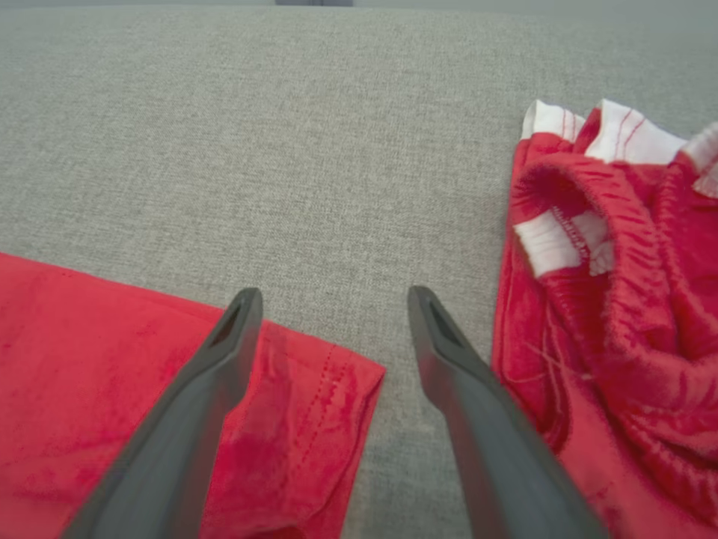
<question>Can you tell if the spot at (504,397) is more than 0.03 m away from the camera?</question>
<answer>yep</answer>
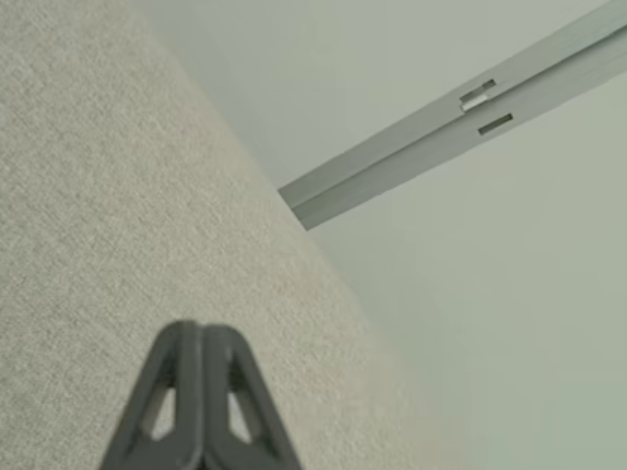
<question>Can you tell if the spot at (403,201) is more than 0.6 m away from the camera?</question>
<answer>yep</answer>
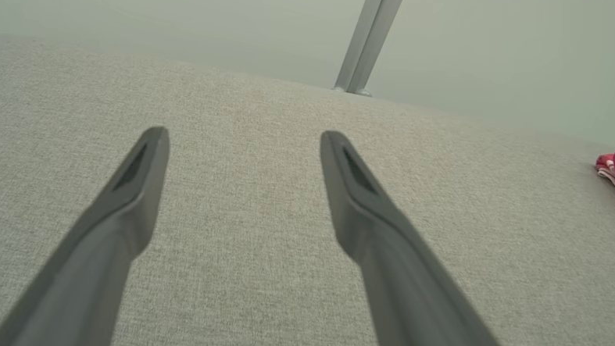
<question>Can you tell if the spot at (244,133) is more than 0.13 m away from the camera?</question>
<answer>yep</answer>
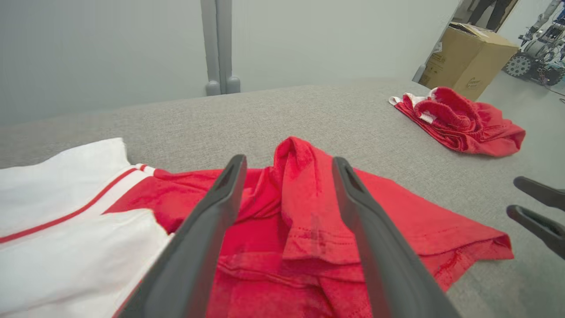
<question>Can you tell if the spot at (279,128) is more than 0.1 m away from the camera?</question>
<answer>yep</answer>
